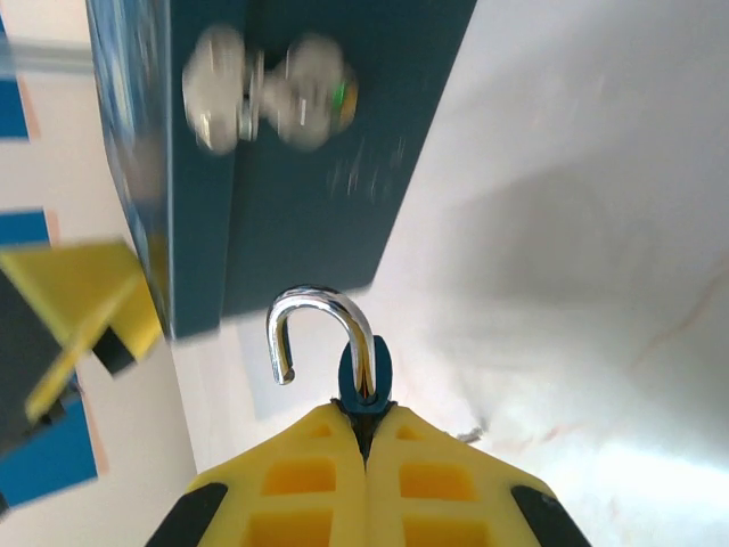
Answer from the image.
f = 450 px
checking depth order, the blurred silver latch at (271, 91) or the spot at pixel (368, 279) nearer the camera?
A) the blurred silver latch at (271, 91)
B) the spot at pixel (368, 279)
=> A
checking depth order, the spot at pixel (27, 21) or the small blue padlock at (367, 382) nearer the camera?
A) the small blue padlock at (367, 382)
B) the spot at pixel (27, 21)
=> A
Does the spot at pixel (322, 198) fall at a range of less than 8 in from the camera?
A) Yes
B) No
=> A
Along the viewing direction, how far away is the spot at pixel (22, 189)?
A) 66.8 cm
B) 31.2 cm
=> A
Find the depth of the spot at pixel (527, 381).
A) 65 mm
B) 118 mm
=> B
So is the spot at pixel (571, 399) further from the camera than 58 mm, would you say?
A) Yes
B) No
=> A
